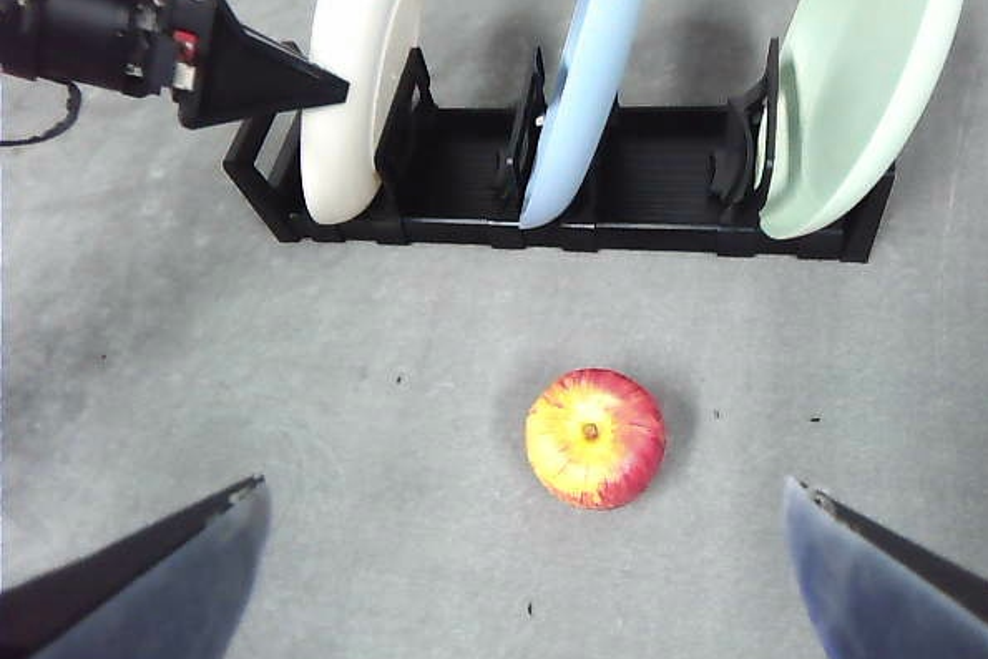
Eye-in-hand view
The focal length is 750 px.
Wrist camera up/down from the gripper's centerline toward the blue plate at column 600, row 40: up
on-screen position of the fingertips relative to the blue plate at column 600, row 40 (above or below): below
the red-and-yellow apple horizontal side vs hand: right
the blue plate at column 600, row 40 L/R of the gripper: right
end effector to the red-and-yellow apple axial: 214 millimeters
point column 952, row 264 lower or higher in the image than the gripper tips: higher
